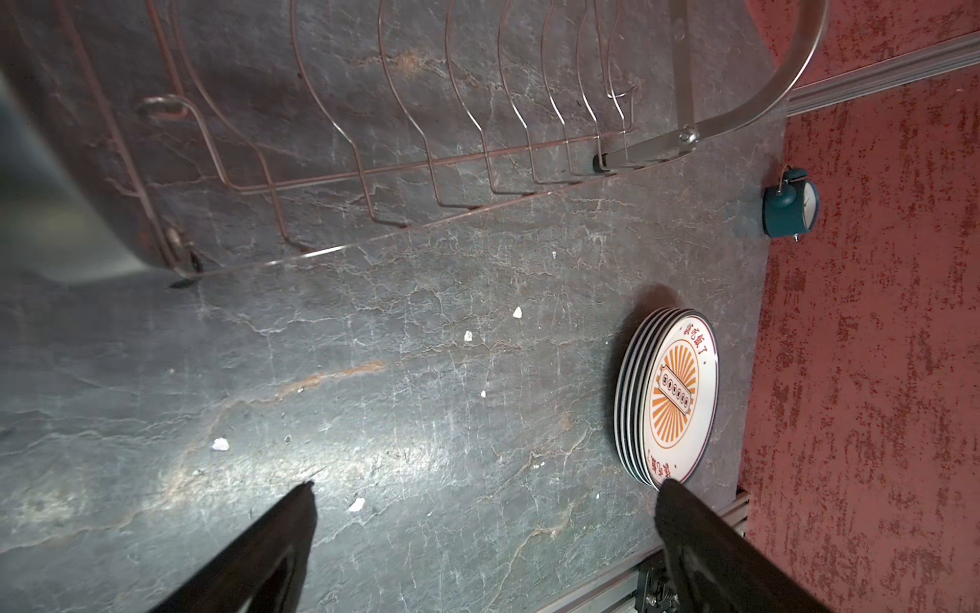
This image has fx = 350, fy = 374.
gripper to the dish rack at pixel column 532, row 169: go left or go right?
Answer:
right
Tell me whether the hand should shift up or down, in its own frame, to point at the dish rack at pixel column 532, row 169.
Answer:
up
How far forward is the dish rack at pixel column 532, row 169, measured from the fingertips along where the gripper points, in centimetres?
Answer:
22.0
